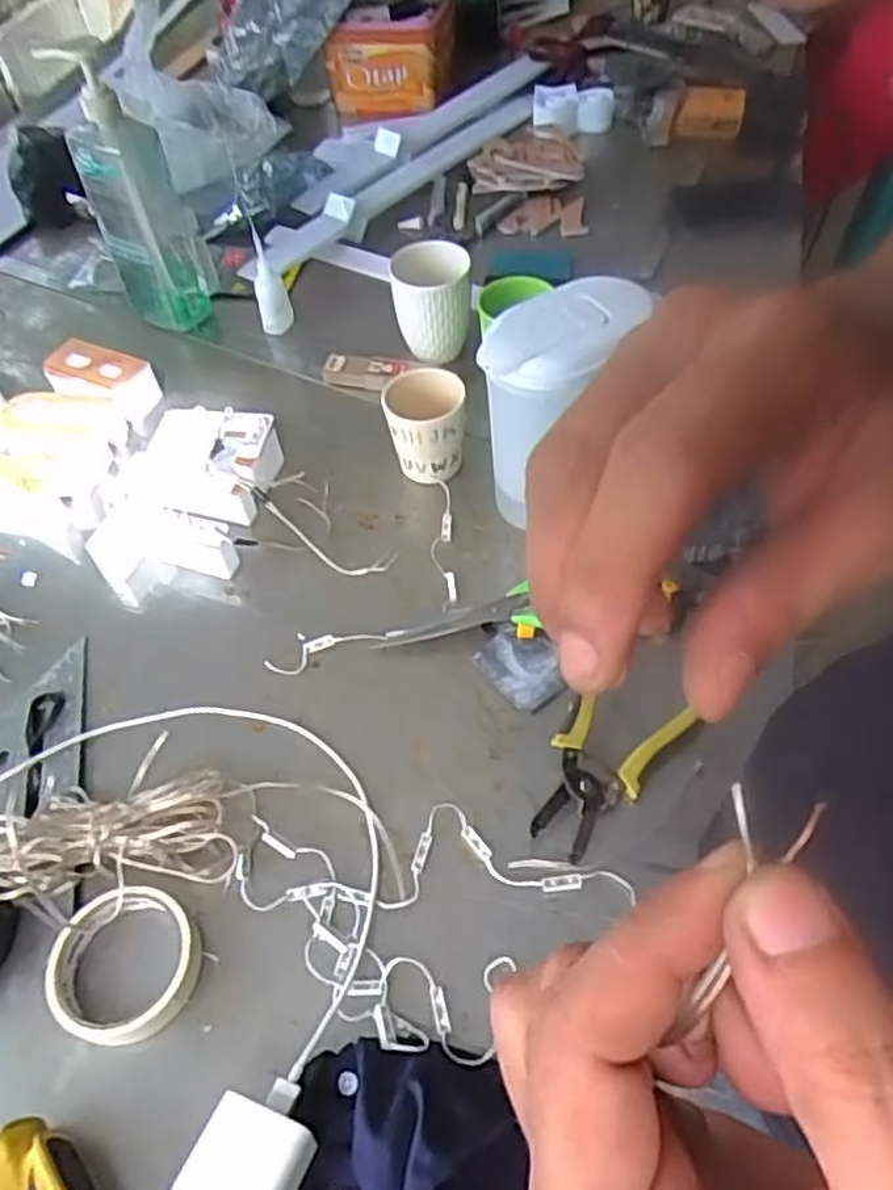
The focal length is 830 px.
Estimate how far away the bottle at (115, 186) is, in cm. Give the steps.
Endpoints: (67, 44), (192, 332)
Real span ~ 32.2 cm
Span in pixels = sqrt((192 - 67)**2 + (332 - 44)**2) = 314 px
Depth = focal length * real span / span in pixels = 830 * 32.2 / 314 = 85.1 cm
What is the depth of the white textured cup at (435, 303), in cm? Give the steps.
Endpoints: (430, 240), (430, 365)
Real span ~ 12.4 cm
Span in pixels = 365 - 240 = 125 px
Depth = focal length * real span / span in pixels = 830 * 12.4 / 125 = 82.3 cm
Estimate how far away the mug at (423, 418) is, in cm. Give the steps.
Endpoints: (423, 366), (423, 485)
Real span ~ 10.7 cm
Span in pixels = 485 - 366 = 119 px
Depth = focal length * real span / span in pixels = 830 * 10.7 / 119 = 74.6 cm
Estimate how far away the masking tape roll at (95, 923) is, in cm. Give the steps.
Endpoints: (121, 886), (120, 1047)
Real span ~ 10.1 cm
Span in pixels = sqrt((121 - 120)**2 + (1047 - 886)**2) = 161 px
Depth = focal length * real span / span in pixels = 830 * 10.1 / 161 = 52.1 cm
